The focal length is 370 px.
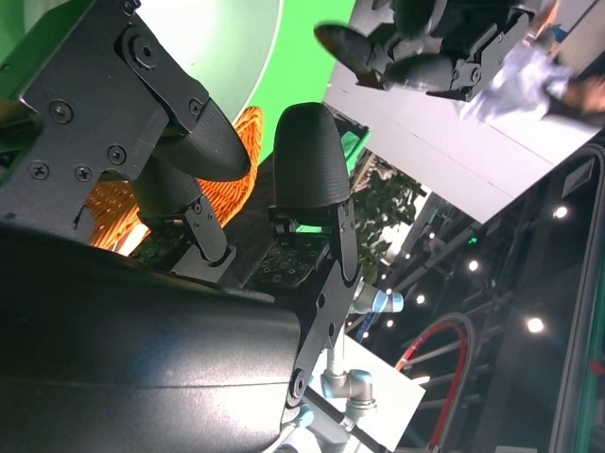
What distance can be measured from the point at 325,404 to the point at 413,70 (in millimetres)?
874

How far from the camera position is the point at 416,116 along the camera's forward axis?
8.171ft

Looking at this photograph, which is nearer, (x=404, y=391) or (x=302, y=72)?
(x=302, y=72)

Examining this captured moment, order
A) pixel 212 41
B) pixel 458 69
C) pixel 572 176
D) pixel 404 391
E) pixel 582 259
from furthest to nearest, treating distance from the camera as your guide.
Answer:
pixel 572 176, pixel 582 259, pixel 404 391, pixel 212 41, pixel 458 69

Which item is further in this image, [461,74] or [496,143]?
[496,143]

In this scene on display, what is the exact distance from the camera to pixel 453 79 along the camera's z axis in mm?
231

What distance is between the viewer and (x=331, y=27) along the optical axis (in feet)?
0.775

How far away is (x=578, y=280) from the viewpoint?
3487 mm

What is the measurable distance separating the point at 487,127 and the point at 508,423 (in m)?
2.637

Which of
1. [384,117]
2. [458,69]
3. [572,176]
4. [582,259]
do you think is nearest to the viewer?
[458,69]

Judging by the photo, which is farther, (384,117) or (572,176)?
(572,176)

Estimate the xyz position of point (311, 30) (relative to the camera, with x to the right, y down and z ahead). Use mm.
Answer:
(7, -334, 624)

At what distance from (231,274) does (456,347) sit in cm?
488.2

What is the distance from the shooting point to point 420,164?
2710 millimetres

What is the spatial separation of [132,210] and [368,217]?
14.929 ft

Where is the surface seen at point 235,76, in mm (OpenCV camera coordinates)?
(-70, -145, 356)

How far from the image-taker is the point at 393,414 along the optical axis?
76.61 inches

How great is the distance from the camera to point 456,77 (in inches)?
9.09

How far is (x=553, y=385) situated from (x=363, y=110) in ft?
9.033

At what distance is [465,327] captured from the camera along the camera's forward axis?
484.6 cm

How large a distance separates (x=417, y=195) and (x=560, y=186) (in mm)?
1800

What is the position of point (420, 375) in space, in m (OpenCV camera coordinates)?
(1.640, 2.180, 5.315)

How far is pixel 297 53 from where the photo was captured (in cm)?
62.7
